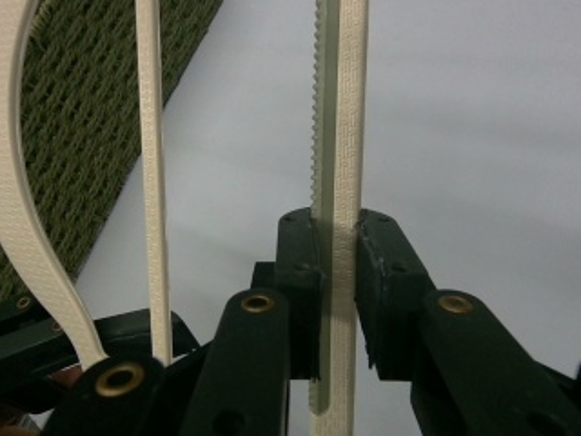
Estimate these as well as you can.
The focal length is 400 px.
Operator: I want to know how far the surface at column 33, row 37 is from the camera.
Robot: 0.274 metres.
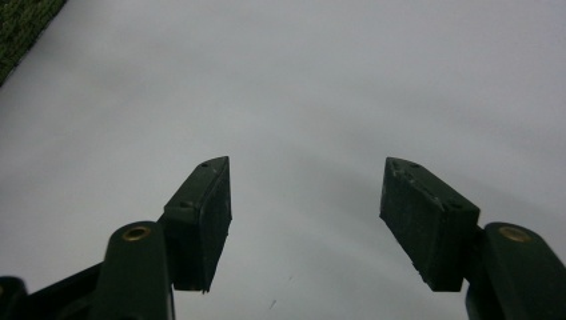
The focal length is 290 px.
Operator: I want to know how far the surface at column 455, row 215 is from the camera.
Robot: 0.068 metres.
